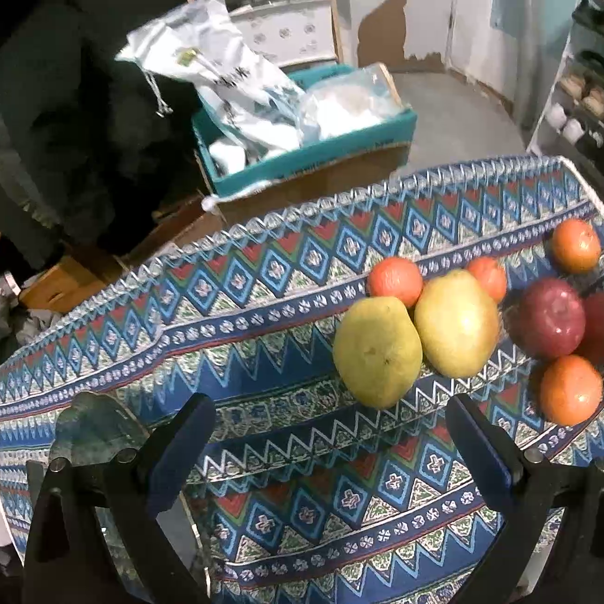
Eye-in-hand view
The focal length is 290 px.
Q: For a viewer looking at a mirror reflection of this photo, which item sits on the right-hand side, the orange at (569, 372) or the yellow pear at (378, 357)?
A: the yellow pear
Q: Suppose the dark red apple at (551, 309) is rotated so it points at the yellow pear at (378, 357). Does it then point left or right in the camera's view?
A: left
